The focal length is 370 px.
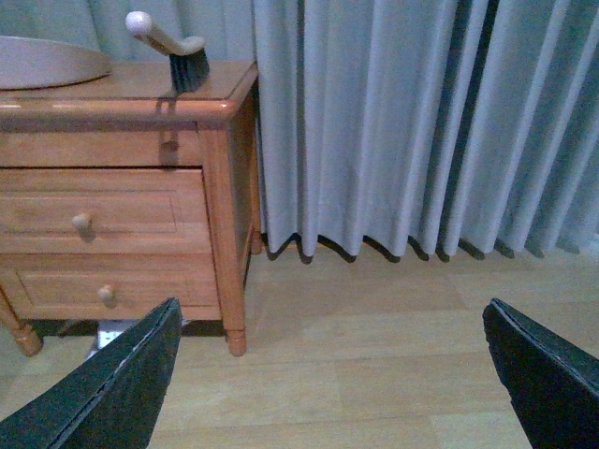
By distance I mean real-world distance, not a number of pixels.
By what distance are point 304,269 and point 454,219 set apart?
417mm

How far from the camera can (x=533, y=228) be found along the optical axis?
101.8 centimetres

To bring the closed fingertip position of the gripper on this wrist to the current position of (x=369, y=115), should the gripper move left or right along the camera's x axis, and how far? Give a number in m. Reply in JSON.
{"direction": "right", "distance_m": 0.139}

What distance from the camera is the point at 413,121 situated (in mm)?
816

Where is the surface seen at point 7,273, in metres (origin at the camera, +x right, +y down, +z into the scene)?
(-0.499, 0.076, 0.629)

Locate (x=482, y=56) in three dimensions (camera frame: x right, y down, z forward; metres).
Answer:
(0.380, -0.359, 0.768)

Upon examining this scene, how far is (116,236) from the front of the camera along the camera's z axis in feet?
1.920

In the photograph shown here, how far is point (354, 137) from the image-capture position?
33.17 inches

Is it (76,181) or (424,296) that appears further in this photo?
(424,296)

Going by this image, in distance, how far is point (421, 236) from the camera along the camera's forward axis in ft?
3.277

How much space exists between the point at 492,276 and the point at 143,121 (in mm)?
941

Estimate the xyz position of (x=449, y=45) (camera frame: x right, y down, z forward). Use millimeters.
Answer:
(302, -370, 745)

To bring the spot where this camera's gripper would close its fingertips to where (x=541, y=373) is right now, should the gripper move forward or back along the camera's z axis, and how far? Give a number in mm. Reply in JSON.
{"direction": "back", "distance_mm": 21}

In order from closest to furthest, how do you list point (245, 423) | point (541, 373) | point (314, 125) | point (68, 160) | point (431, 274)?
point (541, 373)
point (68, 160)
point (245, 423)
point (314, 125)
point (431, 274)

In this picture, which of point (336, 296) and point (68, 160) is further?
point (336, 296)

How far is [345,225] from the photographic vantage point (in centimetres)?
96.0

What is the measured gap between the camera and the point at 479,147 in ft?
2.762

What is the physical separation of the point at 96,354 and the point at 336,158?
837 millimetres

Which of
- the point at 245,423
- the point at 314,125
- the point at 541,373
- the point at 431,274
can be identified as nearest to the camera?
the point at 541,373

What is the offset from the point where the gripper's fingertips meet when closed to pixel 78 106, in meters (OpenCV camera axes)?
(-0.292, -0.180, 0.374)

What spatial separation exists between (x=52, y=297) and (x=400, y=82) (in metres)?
0.805

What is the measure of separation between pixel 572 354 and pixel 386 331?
2.676 ft

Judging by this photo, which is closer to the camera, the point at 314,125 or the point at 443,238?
the point at 314,125

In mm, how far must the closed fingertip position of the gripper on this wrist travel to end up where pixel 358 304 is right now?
856

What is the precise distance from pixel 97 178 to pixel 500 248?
1.079m

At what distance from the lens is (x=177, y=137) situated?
0.513m

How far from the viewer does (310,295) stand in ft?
3.142
